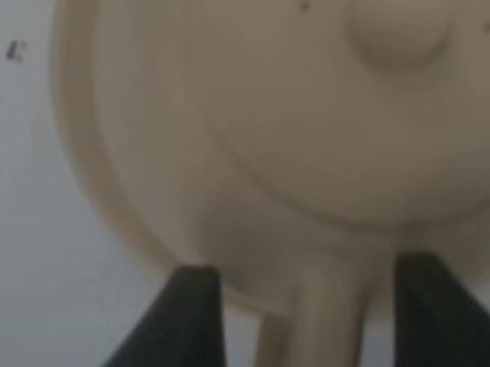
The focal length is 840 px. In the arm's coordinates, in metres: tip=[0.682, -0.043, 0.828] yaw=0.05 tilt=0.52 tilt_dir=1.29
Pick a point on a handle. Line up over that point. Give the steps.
Handle: pixel (308, 352)
Going straight down, the gripper lands at: (277, 287)
Offset right in the image ≈ 0.004 m
Offset up in the image ≈ -0.010 m
Image right, in the arm's axes = (cos(yaw), sin(yaw)) = (cos(0.05), sin(0.05)) = (0.999, 0.050)
Image up, in the arm's axes = (-sin(yaw), cos(yaw)) = (-0.050, 0.999)
Move = offset right × image right + offset up × image up = 0.004 × (0.999, 0.050) + (-0.010) × (-0.050, 0.999) = (0.004, -0.010) m
Target = tip + move = (0.682, -0.043) + (0.004, -0.010) = (0.686, -0.053) m
Length of the move = √(0.004² + (-0.010)²) = 0.011 m
Already lined up (within 0.02 m)? 0.011 < 0.02, so yes
